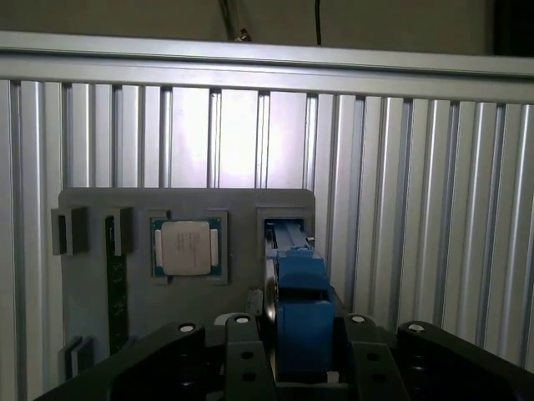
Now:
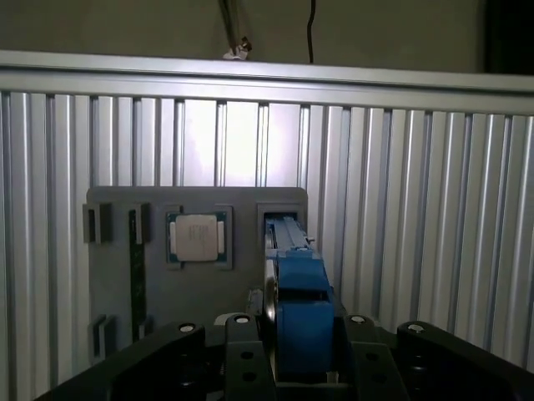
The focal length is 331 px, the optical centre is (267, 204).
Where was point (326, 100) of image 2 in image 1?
[335, 88]
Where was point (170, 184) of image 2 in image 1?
[156, 185]
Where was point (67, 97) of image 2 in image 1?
[35, 84]
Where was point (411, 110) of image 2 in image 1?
[433, 100]
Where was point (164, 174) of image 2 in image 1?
[149, 173]
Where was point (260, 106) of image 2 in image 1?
[260, 95]
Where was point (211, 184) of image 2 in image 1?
[204, 185]
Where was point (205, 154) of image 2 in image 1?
[197, 150]
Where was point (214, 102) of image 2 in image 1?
[206, 90]
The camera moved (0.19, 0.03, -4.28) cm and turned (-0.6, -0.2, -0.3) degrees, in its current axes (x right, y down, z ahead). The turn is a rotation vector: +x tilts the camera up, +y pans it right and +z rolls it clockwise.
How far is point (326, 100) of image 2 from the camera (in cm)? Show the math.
Same point in image 1: (335, 88)
Lens distortion: small
Without the rotation = (335, 88) rotated by (0.6, 0.2, 0.3) degrees = (337, 84)
Disparity in y = 84 - 100 = -16 px
Pixels from centre = 84 - 204 = -120 px
Depth = (focal length * move down - pixels from centre * move ahead) / disparity = (331 * 0.03 - (-120) * (-4.28)) / (-16) = (9.93 - 513.6) / (-16) = -503.67 / (-16) = 31.5 cm
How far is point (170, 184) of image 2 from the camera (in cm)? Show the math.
Same point in image 1: (156, 185)
Lens distortion: small
Without the rotation = (156, 185) rotated by (0.6, 0.2, 0.3) degrees = (157, 181)
Disparity in x = 157 - 170 = -13 px
Pixels from centre = 157 - 267 = -110 px
Depth = (focal length * move right - pixels from centre * move ahead) / disparity = (331 * 0.19 - (-110) * (-4.28)) / (-13) = (62.89 - 470.8) / (-13) = -407.91 / (-13) = 31.4 cm
